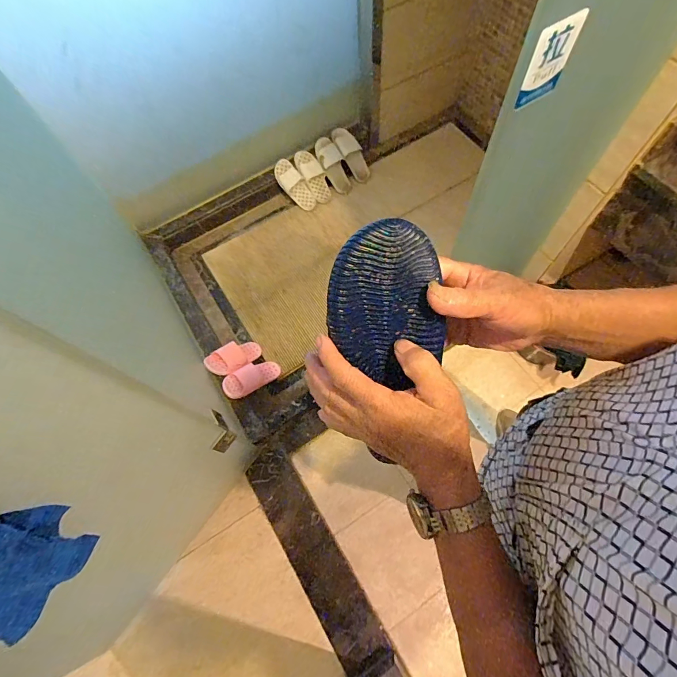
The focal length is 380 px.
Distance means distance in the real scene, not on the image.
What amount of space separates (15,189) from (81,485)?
1.06 m

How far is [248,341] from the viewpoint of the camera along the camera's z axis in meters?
1.60

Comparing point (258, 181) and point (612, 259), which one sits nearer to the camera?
point (612, 259)

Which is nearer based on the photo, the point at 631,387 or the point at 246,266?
the point at 631,387

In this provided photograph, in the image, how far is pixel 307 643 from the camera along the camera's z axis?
127.4 centimetres

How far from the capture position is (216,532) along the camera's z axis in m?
1.40

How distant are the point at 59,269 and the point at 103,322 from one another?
0.26 metres

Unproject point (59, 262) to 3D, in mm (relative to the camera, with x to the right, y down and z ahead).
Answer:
(-1072, -292, 1456)

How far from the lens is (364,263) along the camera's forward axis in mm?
328

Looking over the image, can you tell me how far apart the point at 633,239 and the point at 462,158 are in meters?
1.00

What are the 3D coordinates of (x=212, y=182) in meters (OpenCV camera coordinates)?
(-0.569, -0.701, 1.708)

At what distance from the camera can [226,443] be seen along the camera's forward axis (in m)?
1.07

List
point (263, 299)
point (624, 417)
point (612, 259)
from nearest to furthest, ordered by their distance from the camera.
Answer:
point (624, 417) < point (612, 259) < point (263, 299)

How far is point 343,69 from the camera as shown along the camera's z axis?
5.289 feet

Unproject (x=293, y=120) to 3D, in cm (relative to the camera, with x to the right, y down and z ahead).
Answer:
(-19.9, -96.0, 167.3)

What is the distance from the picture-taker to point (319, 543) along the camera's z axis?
1.34m

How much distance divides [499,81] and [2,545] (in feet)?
7.24

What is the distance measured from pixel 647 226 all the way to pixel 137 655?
7.301 ft

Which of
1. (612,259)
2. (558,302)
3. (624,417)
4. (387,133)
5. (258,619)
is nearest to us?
(624,417)

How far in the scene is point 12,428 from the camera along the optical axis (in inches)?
46.51

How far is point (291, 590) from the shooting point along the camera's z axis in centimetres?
131.0

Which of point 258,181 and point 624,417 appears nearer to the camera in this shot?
point 624,417

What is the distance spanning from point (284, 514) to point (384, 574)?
1.312ft
